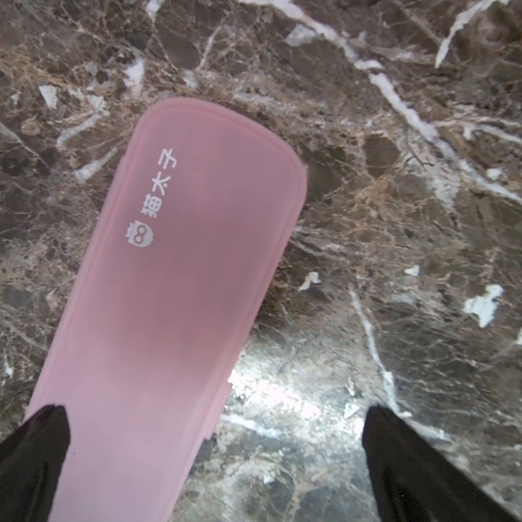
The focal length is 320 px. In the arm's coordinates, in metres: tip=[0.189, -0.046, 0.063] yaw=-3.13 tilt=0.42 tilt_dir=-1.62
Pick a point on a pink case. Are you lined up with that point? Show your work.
Pink case: at (178, 305)
Spot straight below the gripper: (212, 369)
Gap right in the image ~ -0.014 m
Gap up in the image ~ 0.025 m
Image right, in the arm's axes = (cos(yaw), sin(yaw)) = (cos(-3.13), sin(-3.13)) = (-1.000, -0.012)
Image up, in the arm's axes = (-sin(yaw), cos(yaw)) = (0.012, -1.000)
Move = gap right * image right + gap up * image up = -0.014 * (-1.000, -0.012) + 0.025 * (0.012, -1.000) = (0.014, -0.025) m
Goal = tip + move = (0.189, -0.046) + (0.014, -0.025) = (0.203, -0.071) m
Distance to move = sqrt(0.014**2 + (-0.025)**2) = 0.029 m
Lined up (within 0.02 m)? 0.029 >= 0.02, so no
